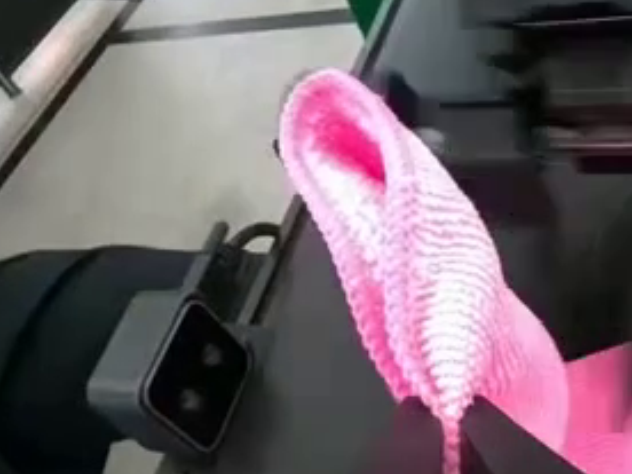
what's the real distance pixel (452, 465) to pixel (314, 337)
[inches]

approx 7.9 in

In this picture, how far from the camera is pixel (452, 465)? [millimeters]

Estimated at 85 mm.

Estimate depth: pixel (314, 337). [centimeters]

Roughly 28.4 cm from the viewpoint.

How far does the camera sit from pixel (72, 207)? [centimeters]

About 188.8 cm.

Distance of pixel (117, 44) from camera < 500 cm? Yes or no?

yes

